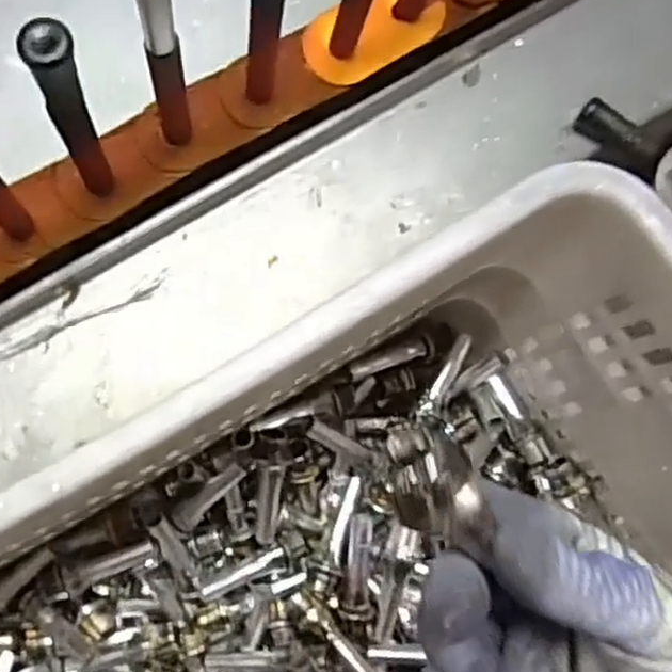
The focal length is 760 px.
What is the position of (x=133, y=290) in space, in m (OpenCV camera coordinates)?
(-0.119, -0.026, 0.431)

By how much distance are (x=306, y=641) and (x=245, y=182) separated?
1.006 ft

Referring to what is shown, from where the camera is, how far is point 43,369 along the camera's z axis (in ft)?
1.367

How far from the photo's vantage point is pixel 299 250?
0.447 metres

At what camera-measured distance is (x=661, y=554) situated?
1.718 feet

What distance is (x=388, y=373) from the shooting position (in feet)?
1.847

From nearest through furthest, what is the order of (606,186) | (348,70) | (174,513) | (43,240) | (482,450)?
(606,186) → (43,240) → (348,70) → (174,513) → (482,450)

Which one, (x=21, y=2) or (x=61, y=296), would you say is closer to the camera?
(x=61, y=296)

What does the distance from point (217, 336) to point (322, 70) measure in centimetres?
16.7

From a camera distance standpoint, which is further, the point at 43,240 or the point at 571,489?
the point at 571,489

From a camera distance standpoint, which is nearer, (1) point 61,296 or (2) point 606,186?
(2) point 606,186

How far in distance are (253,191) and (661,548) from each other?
34.7 cm

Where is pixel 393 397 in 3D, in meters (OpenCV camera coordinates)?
(0.040, 0.046, 0.579)

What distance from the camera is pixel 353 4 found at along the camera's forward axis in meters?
0.418

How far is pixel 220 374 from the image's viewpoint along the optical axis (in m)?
0.321

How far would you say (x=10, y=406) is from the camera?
0.409 m

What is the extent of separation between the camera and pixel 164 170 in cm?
43.0

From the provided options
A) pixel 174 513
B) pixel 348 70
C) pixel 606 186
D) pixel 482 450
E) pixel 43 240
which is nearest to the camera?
pixel 606 186

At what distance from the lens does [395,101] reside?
0.479 meters

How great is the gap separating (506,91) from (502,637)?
34.1 centimetres

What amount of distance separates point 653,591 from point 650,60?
363mm

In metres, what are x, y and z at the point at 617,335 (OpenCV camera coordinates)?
(0.149, 0.000, 0.436)

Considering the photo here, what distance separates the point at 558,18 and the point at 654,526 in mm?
327
